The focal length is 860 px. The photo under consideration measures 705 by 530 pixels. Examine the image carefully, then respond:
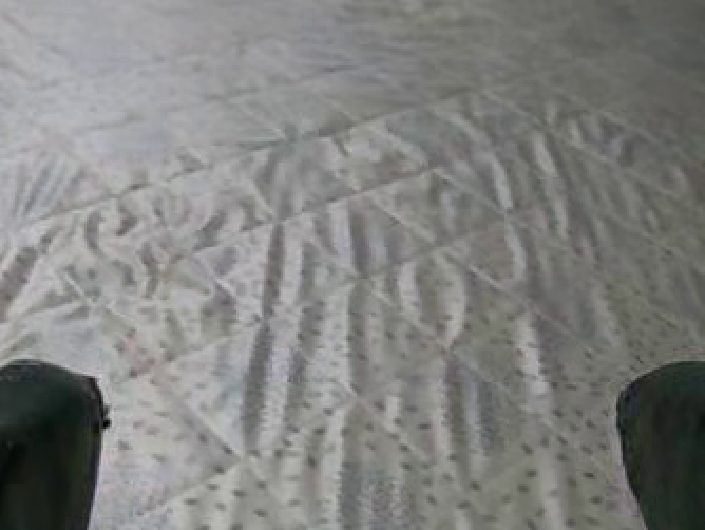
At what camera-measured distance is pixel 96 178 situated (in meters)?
0.729

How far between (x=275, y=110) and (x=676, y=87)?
51.1cm

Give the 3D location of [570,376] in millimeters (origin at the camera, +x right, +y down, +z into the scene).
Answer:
(159, 83, 638)

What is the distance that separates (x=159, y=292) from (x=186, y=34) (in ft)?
1.436

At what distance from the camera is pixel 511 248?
0.754m

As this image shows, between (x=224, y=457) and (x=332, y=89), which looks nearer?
(x=224, y=457)

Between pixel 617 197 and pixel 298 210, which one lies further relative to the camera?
pixel 617 197

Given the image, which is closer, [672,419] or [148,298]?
[672,419]

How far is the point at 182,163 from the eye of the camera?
76.8 centimetres

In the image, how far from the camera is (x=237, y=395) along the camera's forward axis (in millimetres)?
562

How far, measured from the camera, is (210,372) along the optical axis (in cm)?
57.3

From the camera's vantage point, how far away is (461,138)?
891mm

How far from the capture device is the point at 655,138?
0.971 m

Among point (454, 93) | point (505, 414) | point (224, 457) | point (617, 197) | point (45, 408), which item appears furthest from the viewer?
point (454, 93)

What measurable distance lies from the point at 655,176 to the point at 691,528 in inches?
34.02

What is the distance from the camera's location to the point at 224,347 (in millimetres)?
596

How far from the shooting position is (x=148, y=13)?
0.995 metres

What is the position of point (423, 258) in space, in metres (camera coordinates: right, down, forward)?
(0.057, -0.004, 0.719)

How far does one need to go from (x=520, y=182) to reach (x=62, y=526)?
0.788m

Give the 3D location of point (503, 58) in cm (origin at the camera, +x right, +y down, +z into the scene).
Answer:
(17.7, -24.2, 106.2)

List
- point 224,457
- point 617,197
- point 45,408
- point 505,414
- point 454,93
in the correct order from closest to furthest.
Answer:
point 45,408 < point 224,457 < point 505,414 < point 617,197 < point 454,93

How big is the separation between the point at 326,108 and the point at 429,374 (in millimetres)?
373

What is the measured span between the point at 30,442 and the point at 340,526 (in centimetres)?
44.1
